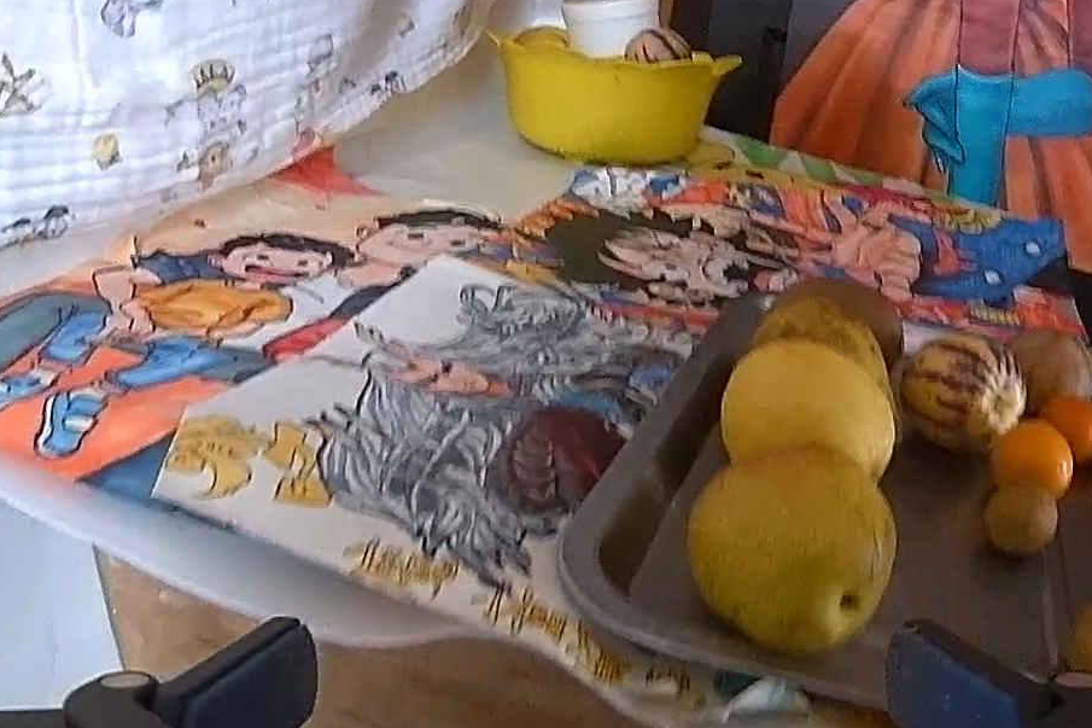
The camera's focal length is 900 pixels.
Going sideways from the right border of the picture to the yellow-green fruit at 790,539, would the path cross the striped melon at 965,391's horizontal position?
Yes.
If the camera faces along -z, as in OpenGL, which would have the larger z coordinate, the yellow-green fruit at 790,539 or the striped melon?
The yellow-green fruit.
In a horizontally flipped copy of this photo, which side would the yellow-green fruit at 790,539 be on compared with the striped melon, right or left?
Right.
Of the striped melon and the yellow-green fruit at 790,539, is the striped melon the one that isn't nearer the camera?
Yes.
